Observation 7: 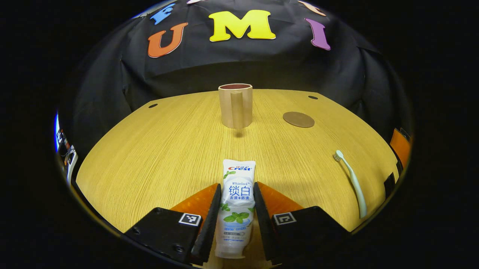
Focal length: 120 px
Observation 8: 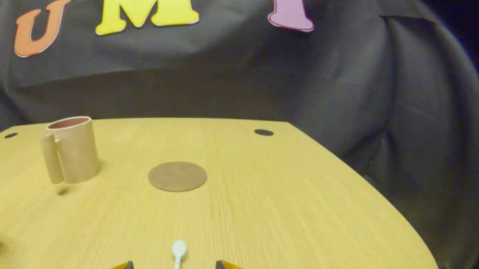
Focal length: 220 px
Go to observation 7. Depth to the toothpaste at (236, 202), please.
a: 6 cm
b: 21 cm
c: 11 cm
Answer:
c
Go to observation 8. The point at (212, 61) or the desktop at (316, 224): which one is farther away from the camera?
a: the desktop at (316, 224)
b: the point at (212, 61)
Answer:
b
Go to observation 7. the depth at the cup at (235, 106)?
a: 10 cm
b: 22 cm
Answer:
b
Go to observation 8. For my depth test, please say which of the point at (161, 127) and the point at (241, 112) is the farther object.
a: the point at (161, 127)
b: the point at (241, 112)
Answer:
b
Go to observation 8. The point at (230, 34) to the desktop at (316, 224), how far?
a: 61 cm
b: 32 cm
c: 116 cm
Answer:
a
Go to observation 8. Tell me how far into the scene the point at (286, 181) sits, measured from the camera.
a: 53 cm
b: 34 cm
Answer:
b
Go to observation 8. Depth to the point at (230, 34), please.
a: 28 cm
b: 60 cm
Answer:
b
